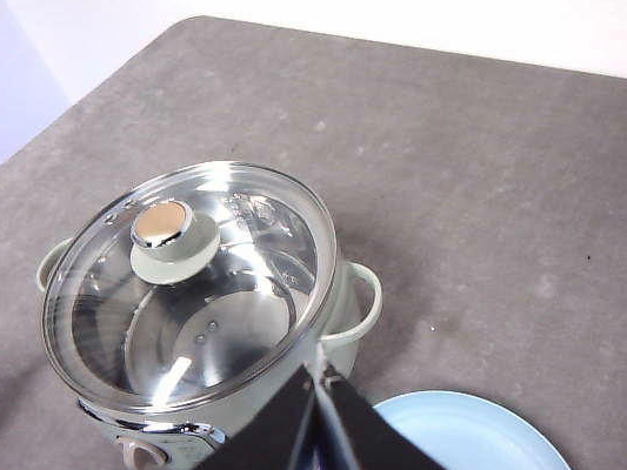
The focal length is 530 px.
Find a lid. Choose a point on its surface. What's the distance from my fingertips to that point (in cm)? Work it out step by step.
Where the fingertips would meet: pixel (317, 375), depth ~ 13.4 cm
Lid: pixel (184, 248), depth ~ 33.3 cm
Forward = object depth - fingertip depth = 33.3 - 13.4 = 19.9 cm
Right of the fingertips ~ -8.4 cm
Down from the fingertips ~ -4.1 cm
Distance = sqrt(forward**2 + right**2 + down**2) = sqrt(19.9**2 + (-8.4)**2 + (-4.1)**2) = 22.0 cm
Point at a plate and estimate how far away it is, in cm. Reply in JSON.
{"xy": [479, 440], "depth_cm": 40.3}
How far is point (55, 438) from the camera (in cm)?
47.4
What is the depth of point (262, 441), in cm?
9.0
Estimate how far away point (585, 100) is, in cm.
62.4
